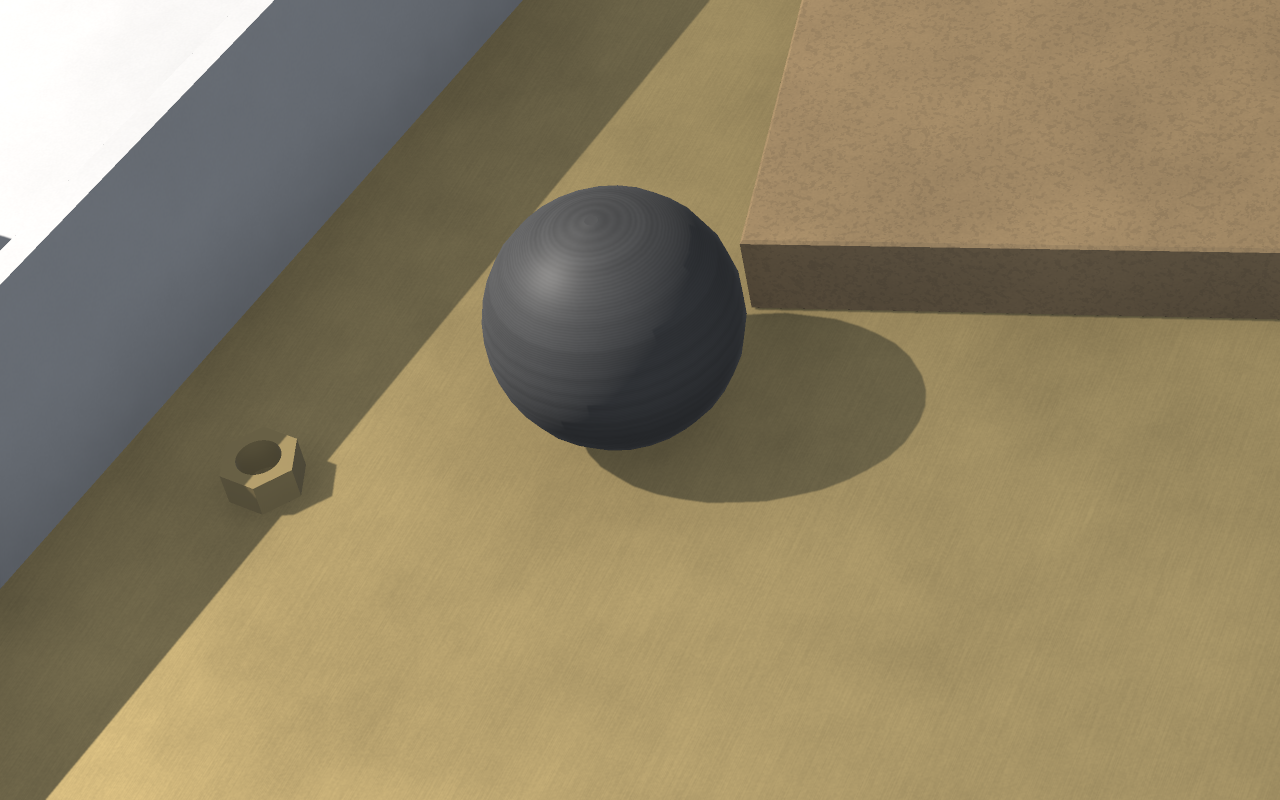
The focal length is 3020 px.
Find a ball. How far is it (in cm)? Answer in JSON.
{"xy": [613, 318], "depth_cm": 72.9}
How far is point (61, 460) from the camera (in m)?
0.785
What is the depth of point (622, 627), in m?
0.734
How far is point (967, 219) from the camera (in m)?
0.780
